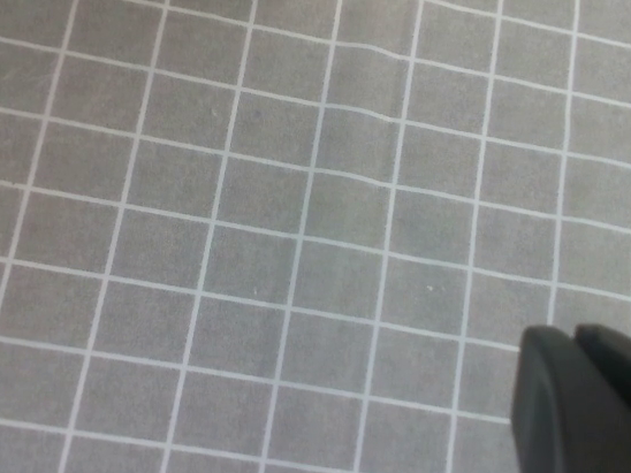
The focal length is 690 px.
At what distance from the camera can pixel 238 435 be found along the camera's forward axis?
0.349m

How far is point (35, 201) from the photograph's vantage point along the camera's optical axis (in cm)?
35.9

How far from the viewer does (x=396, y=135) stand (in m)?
0.397

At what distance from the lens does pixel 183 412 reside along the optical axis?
347mm

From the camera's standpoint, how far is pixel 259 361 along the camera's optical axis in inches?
14.09

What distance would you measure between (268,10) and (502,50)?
141mm

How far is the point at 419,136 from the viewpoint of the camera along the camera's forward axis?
0.399 m

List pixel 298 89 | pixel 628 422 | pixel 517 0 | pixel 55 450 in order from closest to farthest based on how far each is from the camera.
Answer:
pixel 628 422 → pixel 55 450 → pixel 298 89 → pixel 517 0

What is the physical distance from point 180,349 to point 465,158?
19.2 centimetres

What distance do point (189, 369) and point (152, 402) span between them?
24mm

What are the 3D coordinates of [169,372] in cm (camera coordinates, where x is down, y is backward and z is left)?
(6.9, -35.0, 7.4)

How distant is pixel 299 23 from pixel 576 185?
7.30 inches

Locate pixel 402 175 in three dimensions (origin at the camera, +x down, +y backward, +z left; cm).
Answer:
(-3.4, -39.2, -4.9)

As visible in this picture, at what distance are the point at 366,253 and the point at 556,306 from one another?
0.362ft

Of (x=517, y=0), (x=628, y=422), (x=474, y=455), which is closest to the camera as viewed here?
(x=628, y=422)

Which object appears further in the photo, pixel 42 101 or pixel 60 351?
pixel 42 101

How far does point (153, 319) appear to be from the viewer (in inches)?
13.97

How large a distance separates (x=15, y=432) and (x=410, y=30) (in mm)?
306

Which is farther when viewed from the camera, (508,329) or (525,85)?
(525,85)

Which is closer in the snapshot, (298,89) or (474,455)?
(474,455)

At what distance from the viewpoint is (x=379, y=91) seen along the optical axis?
0.401 metres

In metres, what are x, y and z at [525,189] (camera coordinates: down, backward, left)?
(-0.027, -0.402, -0.120)

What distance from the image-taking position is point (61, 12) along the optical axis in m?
0.384
